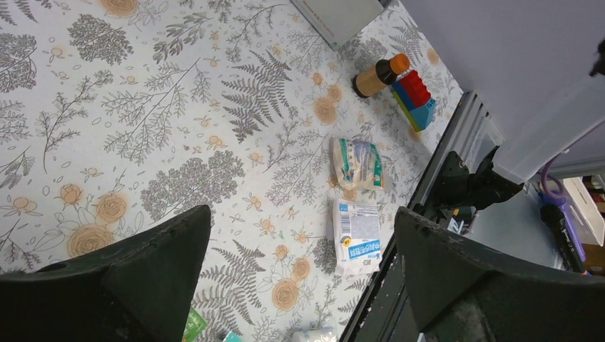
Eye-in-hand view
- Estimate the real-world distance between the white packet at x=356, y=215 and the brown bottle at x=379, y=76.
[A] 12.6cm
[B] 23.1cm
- B
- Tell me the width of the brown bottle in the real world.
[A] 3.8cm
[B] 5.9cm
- A
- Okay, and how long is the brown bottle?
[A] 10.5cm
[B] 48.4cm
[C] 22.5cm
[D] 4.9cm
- A
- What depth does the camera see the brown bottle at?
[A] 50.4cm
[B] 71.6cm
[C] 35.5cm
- A
